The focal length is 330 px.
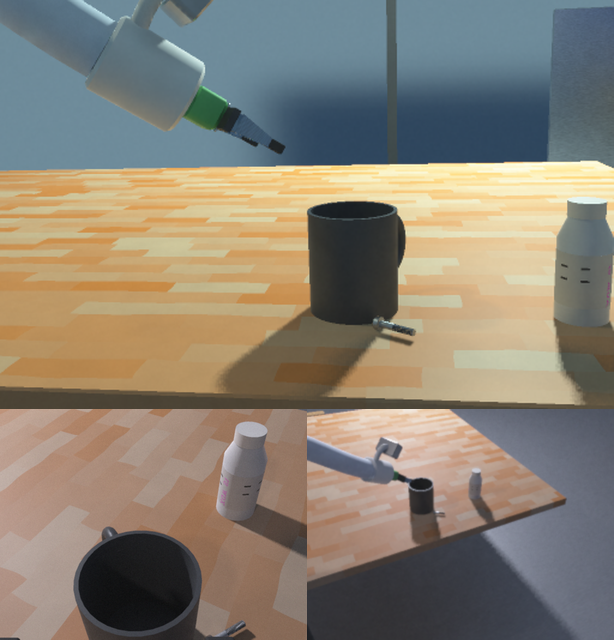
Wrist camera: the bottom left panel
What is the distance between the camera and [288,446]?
18.79 inches

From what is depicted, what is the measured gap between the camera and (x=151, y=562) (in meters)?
0.253

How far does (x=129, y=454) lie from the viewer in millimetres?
469

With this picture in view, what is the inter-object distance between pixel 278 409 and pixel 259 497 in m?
0.248

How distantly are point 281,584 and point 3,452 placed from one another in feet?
1.341

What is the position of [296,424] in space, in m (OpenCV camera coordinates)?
(0.232, -0.162, 0.524)

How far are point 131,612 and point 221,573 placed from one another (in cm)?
9.5

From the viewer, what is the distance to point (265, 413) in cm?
55.3

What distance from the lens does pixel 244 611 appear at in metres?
0.289

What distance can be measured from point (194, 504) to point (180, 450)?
0.390 ft

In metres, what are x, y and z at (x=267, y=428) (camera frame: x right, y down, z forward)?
(0.182, -0.152, 0.516)

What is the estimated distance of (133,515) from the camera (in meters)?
0.379

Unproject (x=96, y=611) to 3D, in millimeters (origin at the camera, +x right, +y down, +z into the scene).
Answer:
(-44, 66, 253)

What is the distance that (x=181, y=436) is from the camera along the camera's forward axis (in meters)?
0.501

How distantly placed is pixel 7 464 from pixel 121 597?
0.936 feet

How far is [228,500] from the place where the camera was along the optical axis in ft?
1.163

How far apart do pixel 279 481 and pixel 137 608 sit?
0.254 m

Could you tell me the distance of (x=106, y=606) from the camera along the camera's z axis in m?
0.269
